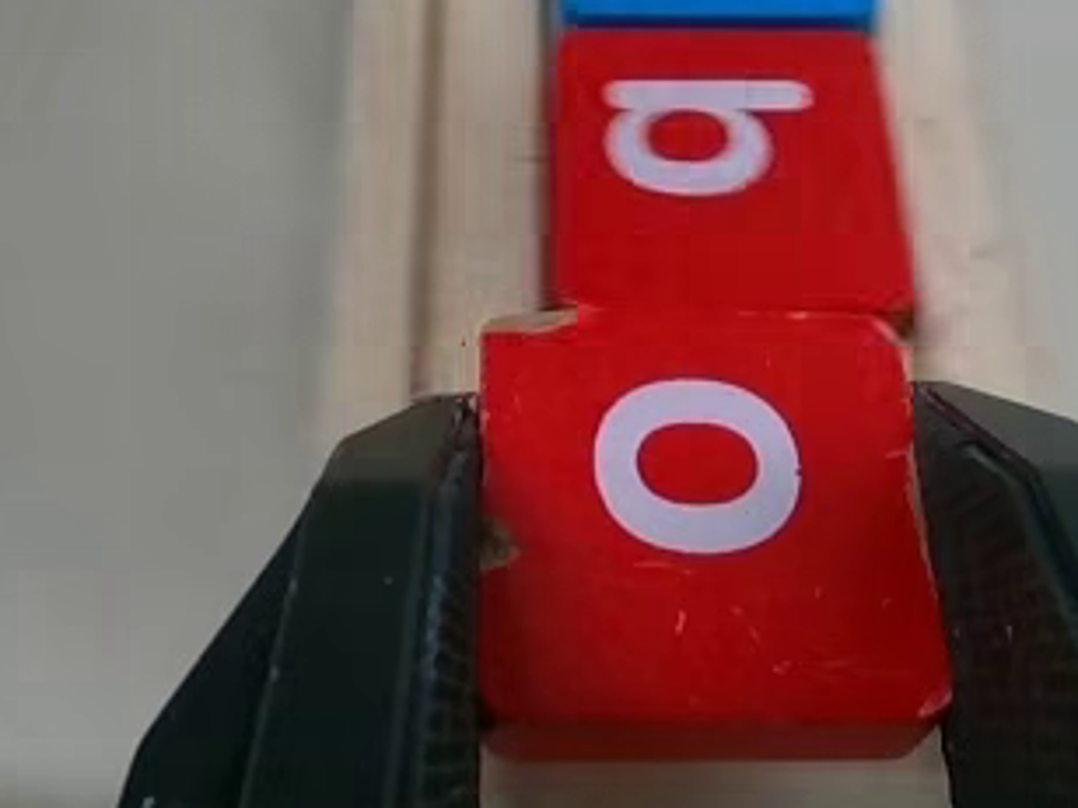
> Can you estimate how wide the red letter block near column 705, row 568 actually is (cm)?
Looks like 2.8 cm.
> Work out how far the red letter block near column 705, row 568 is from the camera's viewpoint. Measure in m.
I'd estimate 0.089 m.
